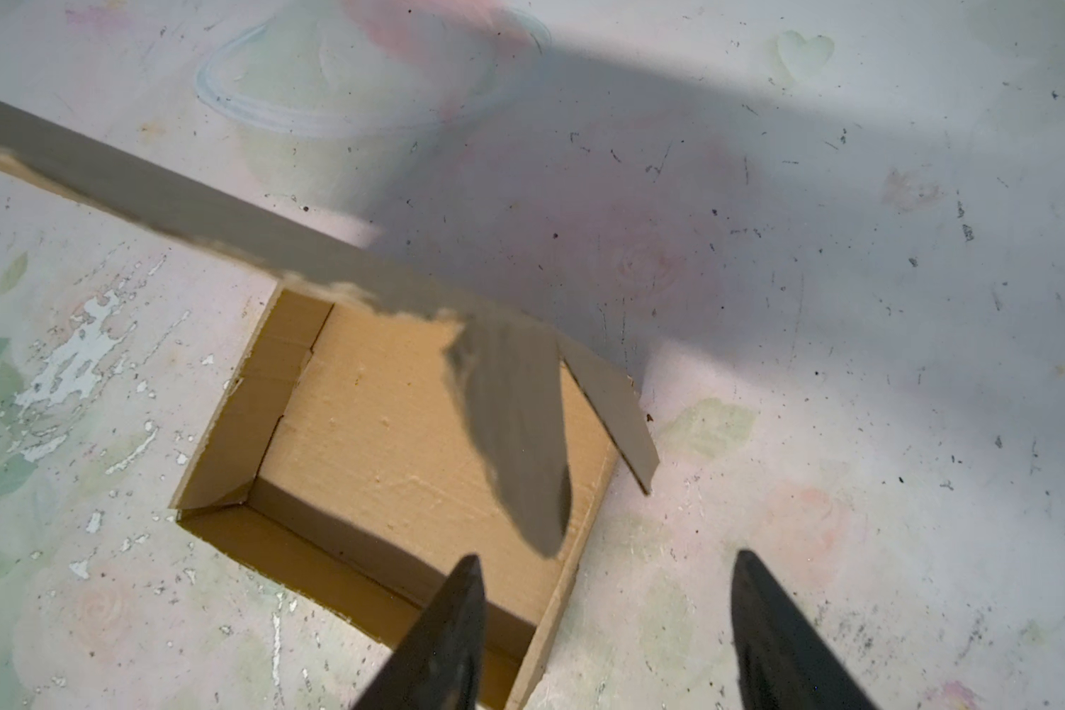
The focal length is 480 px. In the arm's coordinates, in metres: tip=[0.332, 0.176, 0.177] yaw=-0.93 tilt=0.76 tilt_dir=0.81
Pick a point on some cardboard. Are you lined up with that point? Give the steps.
Cardboard: at (421, 431)
Where the gripper would land if lowered straight down: (645, 500)
Error right in the image ~ -0.127 m
Error up in the image ~ 0.034 m
Image right, in the arm's axes = (cos(yaw), sin(yaw)) = (cos(-0.93), sin(-0.93)) = (0.598, -0.802)
Image up, in the arm's axes = (-sin(yaw), cos(yaw)) = (0.802, 0.598)
Move = error right * image right + error up * image up = -0.127 * (0.598, -0.802) + 0.034 * (0.802, 0.598) = (-0.049, 0.122) m
Goal = tip + move = (0.332, 0.176) + (-0.049, 0.122) = (0.283, 0.298) m
Length of the move = sqrt((-0.049)**2 + 0.122**2) = 0.131 m
Lined up (within 0.02 m)? 0.131 >= 0.02, so no
